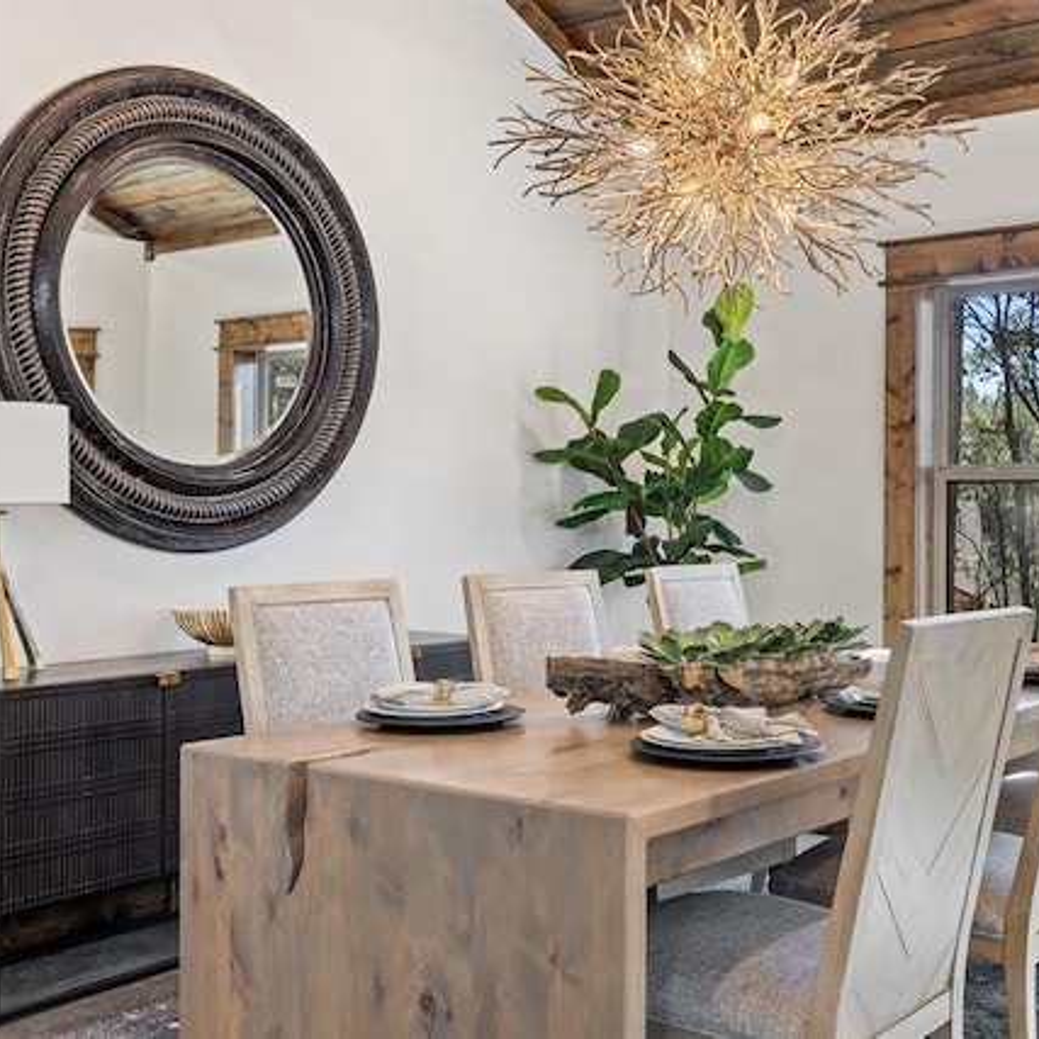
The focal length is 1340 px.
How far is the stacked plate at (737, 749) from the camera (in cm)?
222.1
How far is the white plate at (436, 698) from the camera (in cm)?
263.7
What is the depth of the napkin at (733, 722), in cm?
230.5
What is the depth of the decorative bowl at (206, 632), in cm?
378.9
